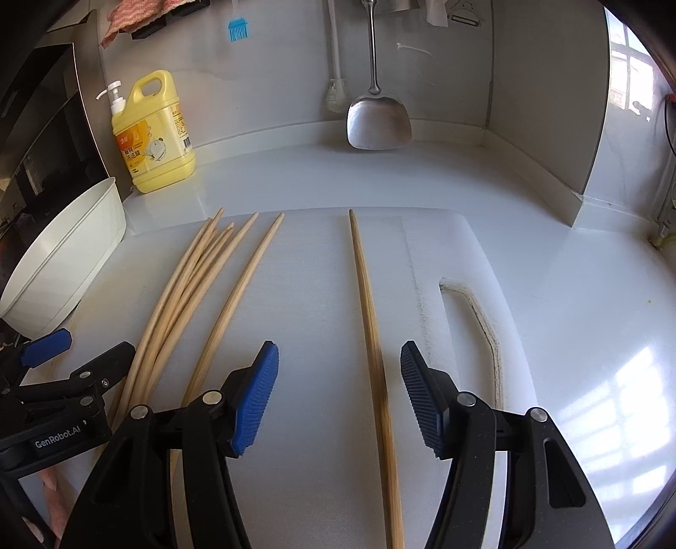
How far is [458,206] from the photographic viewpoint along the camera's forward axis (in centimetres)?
23.5

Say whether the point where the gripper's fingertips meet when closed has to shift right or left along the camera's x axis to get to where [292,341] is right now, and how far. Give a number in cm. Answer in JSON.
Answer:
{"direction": "left", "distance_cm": 2.7}

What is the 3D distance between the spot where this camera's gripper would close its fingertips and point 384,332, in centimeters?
2.7

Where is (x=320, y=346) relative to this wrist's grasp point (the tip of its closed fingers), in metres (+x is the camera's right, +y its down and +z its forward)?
(-0.011, -0.006, 0.005)

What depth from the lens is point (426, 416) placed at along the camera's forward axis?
7.8cm

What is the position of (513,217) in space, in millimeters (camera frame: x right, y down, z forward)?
(184, -75, 224)

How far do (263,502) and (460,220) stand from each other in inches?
9.43

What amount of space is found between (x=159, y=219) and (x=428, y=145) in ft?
1.381

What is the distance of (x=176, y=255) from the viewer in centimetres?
20.0

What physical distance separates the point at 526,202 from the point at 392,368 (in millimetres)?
282

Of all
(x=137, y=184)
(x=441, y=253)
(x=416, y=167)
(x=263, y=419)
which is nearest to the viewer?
(x=263, y=419)

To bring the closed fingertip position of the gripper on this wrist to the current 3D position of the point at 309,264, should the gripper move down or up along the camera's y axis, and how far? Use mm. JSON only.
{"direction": "up", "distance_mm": 52}

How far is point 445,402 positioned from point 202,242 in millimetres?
208

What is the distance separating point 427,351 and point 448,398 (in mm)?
52

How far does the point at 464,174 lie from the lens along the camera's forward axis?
29.0 cm

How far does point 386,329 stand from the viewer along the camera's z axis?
13.9 cm

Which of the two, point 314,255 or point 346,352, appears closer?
point 346,352

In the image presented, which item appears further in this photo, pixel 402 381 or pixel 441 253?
pixel 441 253

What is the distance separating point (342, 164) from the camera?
31.6 centimetres

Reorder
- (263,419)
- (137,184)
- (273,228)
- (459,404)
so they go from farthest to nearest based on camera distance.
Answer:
(137,184) → (273,228) → (263,419) → (459,404)

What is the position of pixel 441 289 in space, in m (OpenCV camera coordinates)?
(0.065, 0.001, 0.157)

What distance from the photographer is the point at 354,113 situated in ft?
1.004

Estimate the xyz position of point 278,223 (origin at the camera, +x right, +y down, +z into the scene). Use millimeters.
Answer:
(-52, -55, 211)

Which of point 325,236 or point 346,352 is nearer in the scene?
point 346,352

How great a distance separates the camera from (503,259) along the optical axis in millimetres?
183

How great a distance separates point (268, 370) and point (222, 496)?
6.6 centimetres

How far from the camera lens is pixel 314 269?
0.173 metres
